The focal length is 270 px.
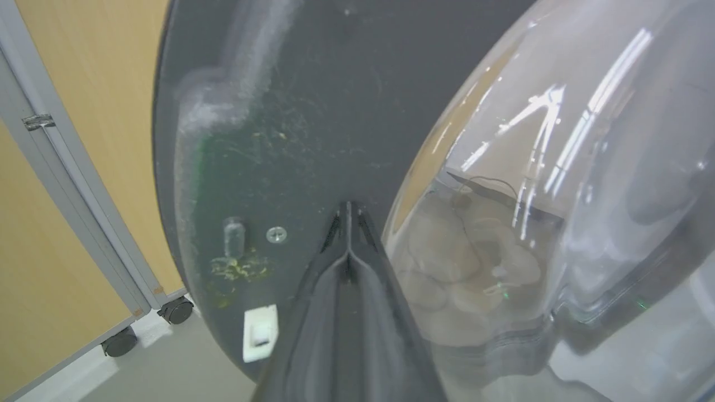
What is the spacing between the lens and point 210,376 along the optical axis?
56.2 cm

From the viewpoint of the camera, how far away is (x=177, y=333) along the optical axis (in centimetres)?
65.3

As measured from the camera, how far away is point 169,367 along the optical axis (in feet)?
1.902
